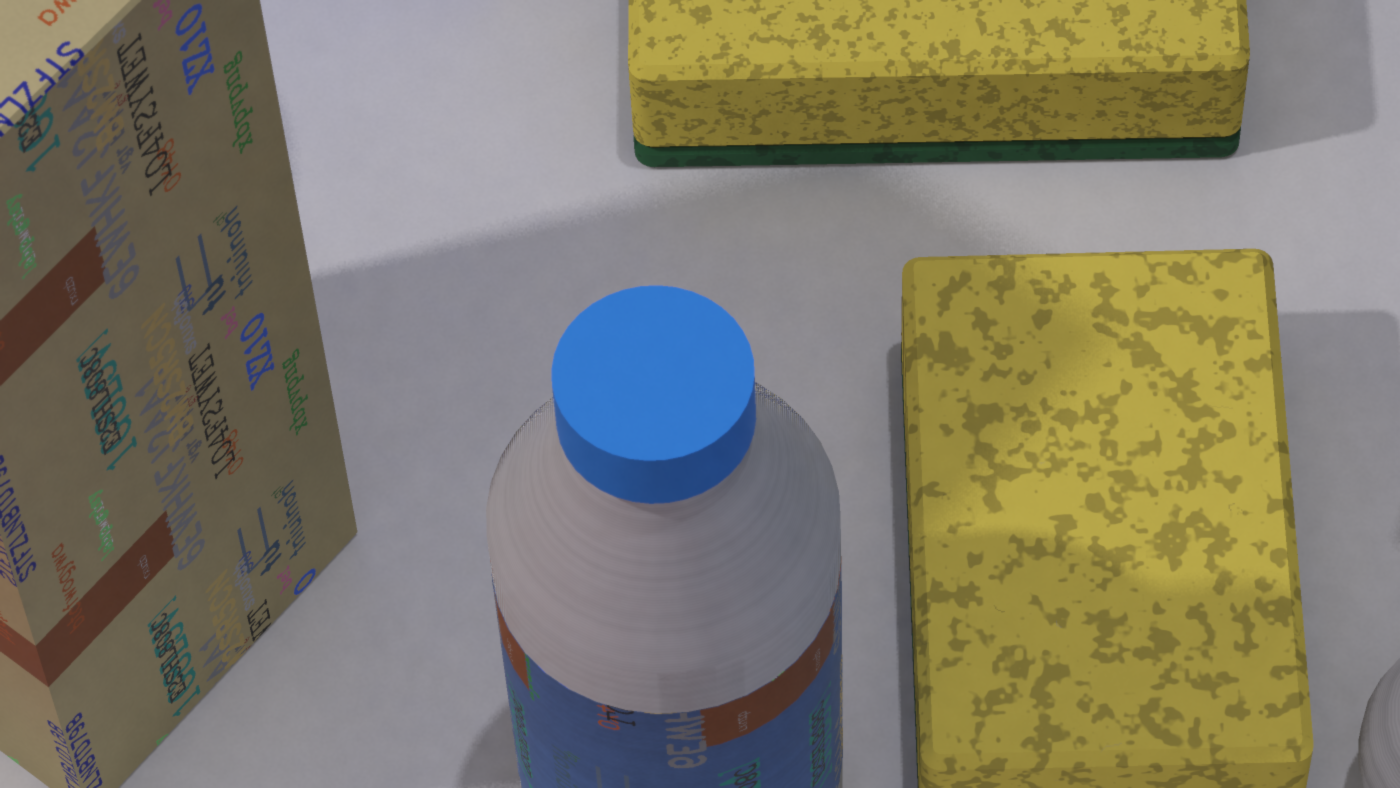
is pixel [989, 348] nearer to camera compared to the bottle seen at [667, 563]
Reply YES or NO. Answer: NO
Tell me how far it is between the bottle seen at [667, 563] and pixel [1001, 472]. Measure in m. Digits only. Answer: 0.119
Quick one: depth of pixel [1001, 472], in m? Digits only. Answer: 0.842
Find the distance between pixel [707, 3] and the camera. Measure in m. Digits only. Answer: 0.892
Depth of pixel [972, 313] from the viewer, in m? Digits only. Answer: 0.858
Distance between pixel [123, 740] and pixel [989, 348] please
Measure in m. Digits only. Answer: 0.164
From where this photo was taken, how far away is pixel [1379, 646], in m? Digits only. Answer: 0.858
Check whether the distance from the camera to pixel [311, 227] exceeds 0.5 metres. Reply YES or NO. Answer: YES
